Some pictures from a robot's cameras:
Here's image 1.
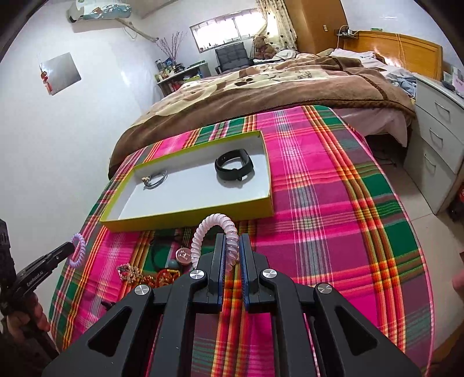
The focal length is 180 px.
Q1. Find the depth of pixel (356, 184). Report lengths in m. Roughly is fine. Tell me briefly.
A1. Somewhere near 0.18 m.

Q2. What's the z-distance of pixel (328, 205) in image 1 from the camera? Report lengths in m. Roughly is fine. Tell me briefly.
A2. Its depth is about 0.18 m.

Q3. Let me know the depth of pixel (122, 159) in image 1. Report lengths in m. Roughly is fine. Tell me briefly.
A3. 0.82 m from the camera.

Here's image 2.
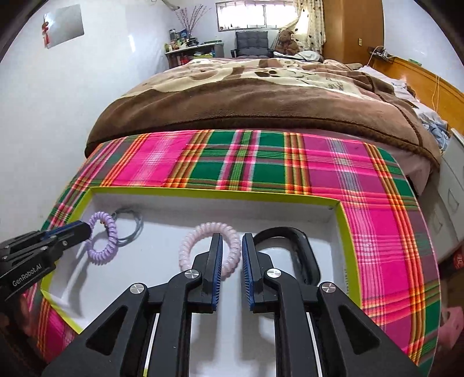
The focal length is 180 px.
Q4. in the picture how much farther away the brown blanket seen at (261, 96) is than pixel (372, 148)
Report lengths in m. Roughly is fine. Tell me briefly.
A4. Around 0.32 m deeper.

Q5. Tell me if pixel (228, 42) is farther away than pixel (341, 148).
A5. Yep.

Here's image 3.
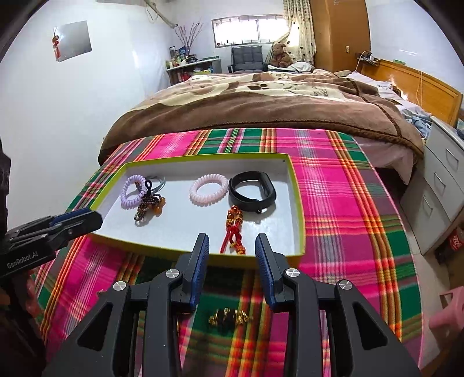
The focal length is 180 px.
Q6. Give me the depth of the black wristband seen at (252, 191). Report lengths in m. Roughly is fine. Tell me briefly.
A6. Roughly 0.23 m.

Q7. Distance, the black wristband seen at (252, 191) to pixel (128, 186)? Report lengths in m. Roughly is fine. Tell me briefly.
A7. Close to 0.20 m.

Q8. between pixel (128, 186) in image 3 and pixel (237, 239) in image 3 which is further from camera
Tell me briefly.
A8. The farther one is pixel (128, 186) in image 3.

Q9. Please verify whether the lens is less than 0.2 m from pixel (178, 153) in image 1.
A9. Nope.

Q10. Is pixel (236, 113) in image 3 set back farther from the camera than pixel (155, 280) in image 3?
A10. Yep.

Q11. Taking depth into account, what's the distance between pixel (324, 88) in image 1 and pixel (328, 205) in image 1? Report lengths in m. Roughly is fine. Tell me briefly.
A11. About 0.69 m apart.

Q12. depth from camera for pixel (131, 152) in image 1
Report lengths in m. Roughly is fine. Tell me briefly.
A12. I'd say 0.80 m.

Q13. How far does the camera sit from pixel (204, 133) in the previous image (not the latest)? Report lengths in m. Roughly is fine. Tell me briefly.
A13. Pixel (204, 133) in the previous image (not the latest) sits about 0.28 m away.

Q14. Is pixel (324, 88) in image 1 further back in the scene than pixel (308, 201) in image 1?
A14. Yep.

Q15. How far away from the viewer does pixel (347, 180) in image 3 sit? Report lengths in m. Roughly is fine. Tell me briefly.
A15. That's 0.23 m.

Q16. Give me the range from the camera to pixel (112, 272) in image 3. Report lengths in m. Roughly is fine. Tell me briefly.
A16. I'd say 0.17 m.

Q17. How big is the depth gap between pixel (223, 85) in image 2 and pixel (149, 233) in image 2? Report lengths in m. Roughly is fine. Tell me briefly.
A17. by 0.44 m

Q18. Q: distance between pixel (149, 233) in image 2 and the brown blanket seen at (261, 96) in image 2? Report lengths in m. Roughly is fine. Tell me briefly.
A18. They're about 0.57 m apart.

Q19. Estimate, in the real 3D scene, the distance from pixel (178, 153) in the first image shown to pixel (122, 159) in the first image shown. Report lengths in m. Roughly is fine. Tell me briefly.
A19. 0.71 m or so.

